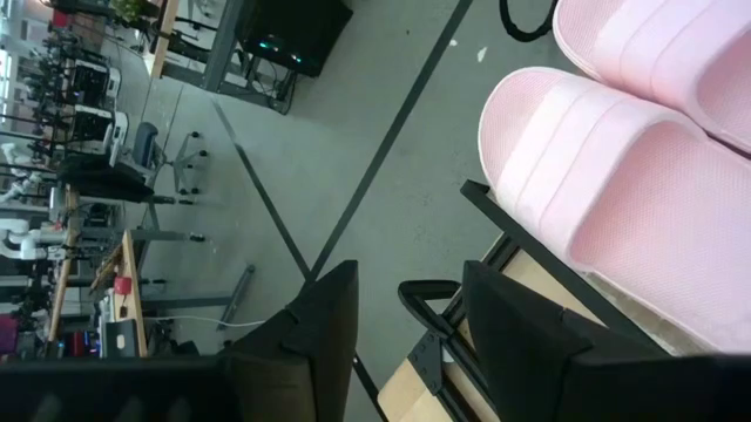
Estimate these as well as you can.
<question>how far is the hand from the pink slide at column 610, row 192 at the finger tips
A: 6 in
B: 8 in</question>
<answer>A</answer>
